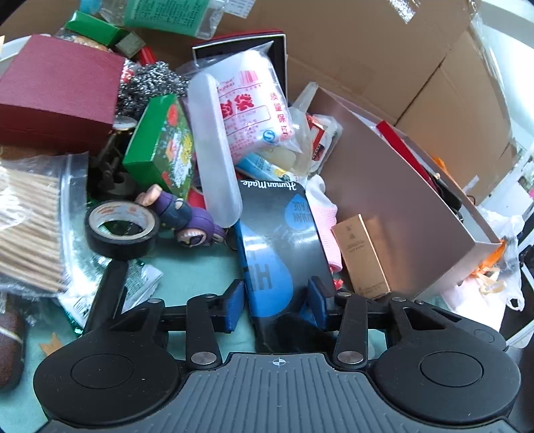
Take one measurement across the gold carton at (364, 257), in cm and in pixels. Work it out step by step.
True size ≈ 3.0 cm
Edges: (345, 265), (376, 253)
Apparent size = √((376 − 345)² + (265 − 253)²) = 33 px
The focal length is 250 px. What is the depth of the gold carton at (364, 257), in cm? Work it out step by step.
Distance = focal length × true size / apparent size = 250 × 3.0 / 33 = 22.7 cm
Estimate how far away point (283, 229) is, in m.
0.19
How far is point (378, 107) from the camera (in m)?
0.40
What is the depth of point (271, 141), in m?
0.20
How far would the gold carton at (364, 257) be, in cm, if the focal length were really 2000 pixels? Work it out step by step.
Distance = focal length × true size / apparent size = 2000 × 3.0 / 33 = 181.8 cm
